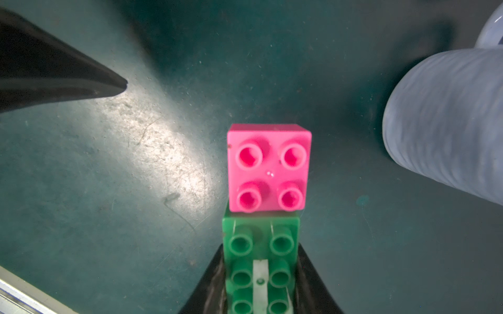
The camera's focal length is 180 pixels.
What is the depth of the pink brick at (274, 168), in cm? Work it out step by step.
Physical size ≈ 3.1 cm
Opposite edges: (228, 168), (308, 168)
Apparent size = 308 - 228 = 80 px
Depth = focal length · physical size / apparent size = 180 · 3.1 / 80 = 7.0 cm
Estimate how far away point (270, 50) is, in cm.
14.9
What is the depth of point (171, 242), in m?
0.19
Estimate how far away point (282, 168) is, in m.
0.07
